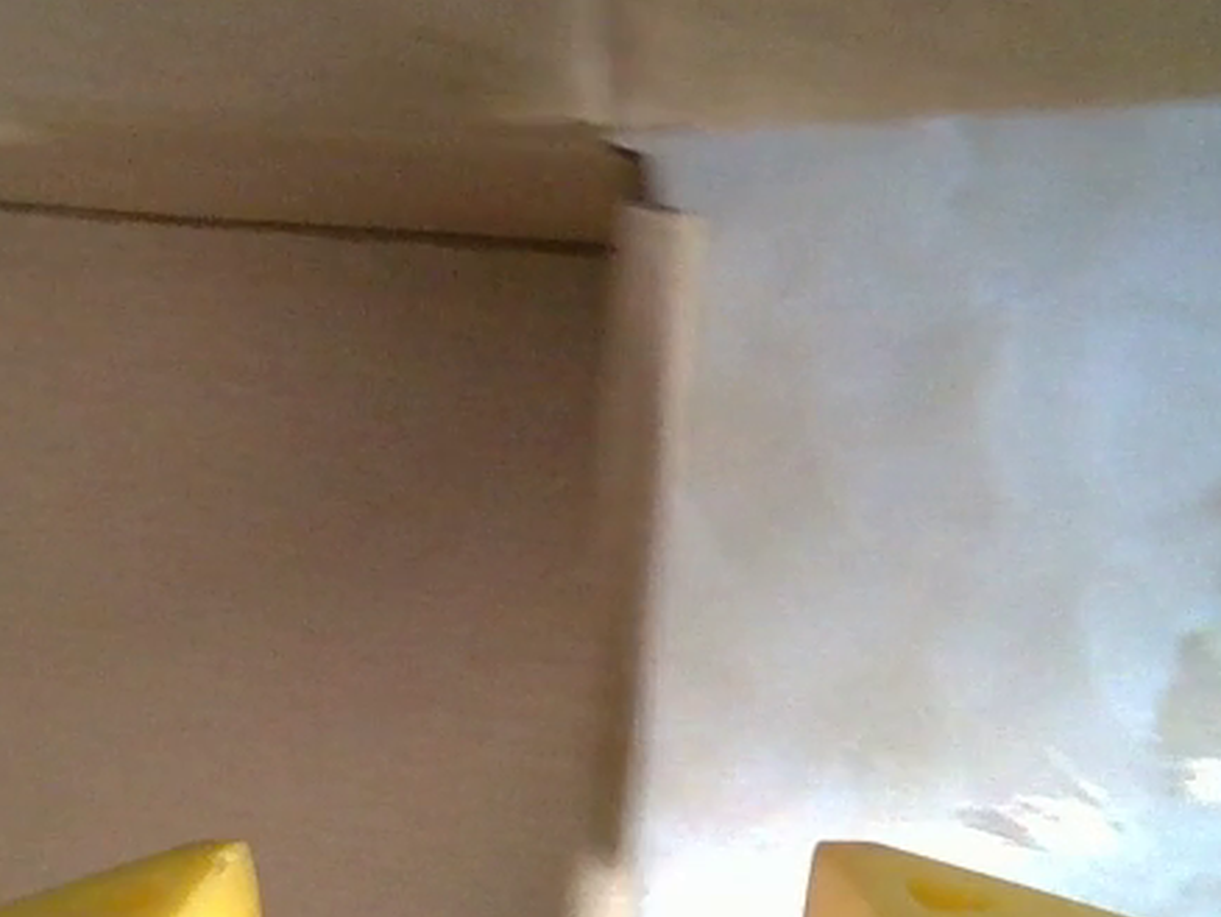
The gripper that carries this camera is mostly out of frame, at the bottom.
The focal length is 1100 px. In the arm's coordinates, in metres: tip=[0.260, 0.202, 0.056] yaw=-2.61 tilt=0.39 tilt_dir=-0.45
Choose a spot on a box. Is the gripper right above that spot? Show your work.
Box: at (165, 291)
Going straight down, the gripper lands at: (616, 711)
Offset right in the image ~ -0.061 m
Offset up in the image ~ 0.054 m
Image right, in the arm's axes = (cos(yaw), sin(yaw)) = (cos(-2.61), sin(-2.61)) = (-0.862, -0.507)
Image up, in the arm's axes = (-sin(yaw), cos(yaw)) = (0.507, -0.862)
Move = offset right * image right + offset up * image up = -0.061 * (-0.862, -0.507) + 0.054 * (0.507, -0.862) = (0.080, -0.016) m
Goal = tip + move = (0.260, 0.202) + (0.080, -0.016) = (0.340, 0.186) m
Distance to move = sqrt(0.080**2 + (-0.016)**2) = 0.082 m
Lined up (within 0.02 m)? 0.082 >= 0.02, so no
